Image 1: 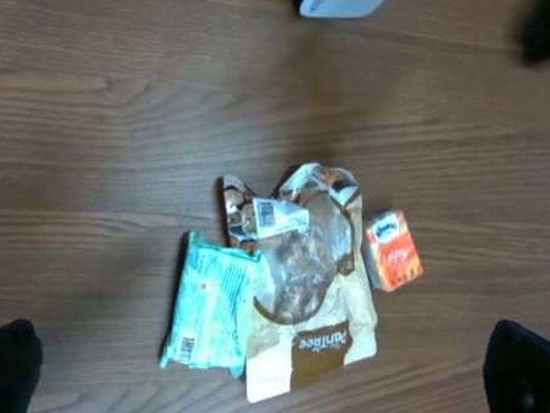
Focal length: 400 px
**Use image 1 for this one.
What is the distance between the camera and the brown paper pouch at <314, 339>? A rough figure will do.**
15 in

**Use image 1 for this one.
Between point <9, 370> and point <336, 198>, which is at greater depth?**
point <336, 198>

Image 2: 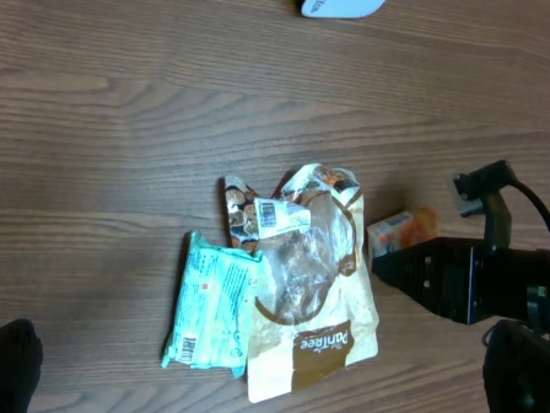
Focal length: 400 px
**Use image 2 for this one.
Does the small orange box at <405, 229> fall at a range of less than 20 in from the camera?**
yes

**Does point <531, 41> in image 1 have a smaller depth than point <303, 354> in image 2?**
yes

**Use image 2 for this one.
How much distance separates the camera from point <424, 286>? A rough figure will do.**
14 in

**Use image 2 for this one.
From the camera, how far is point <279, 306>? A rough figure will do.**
15 in

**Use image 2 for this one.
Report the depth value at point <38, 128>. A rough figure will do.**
13 in

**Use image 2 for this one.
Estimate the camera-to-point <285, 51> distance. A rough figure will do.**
16 in

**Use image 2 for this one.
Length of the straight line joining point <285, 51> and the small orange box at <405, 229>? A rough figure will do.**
9 in

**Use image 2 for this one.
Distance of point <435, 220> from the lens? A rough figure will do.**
18 in

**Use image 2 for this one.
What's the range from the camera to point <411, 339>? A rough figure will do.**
18 in

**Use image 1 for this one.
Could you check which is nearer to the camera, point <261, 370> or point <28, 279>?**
point <28, 279>

